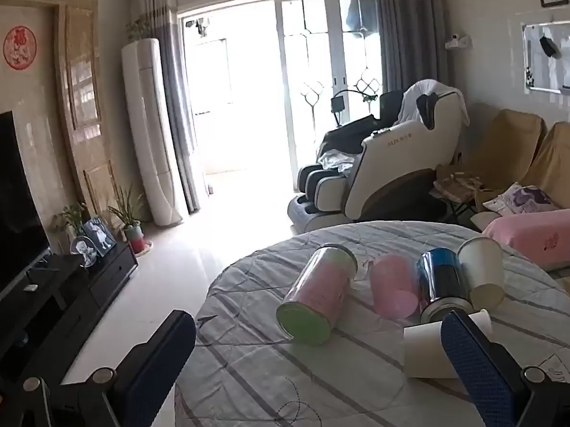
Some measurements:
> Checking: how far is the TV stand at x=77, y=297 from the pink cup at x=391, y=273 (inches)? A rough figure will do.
64 in.
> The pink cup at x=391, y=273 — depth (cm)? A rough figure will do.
36 cm.
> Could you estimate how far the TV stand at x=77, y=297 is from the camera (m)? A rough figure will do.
1.18 m.
